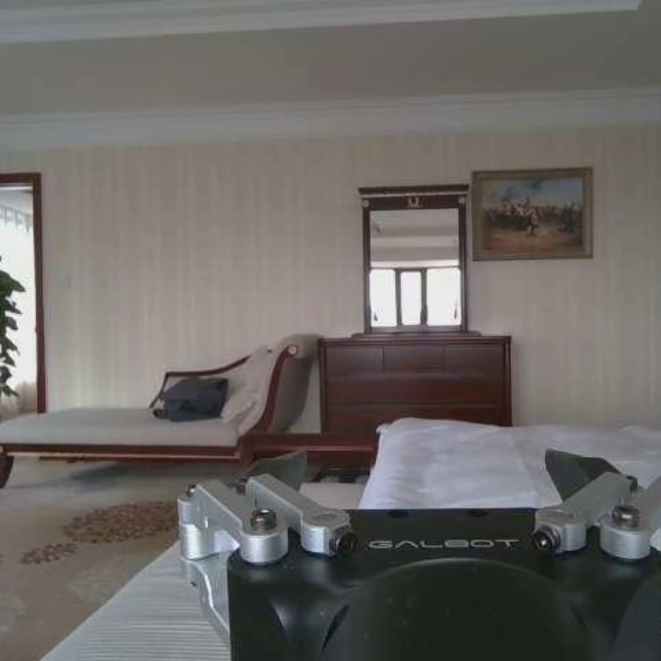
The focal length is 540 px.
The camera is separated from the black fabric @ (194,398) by 10.7 feet.
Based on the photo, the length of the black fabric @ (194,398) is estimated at 1.2 feet.
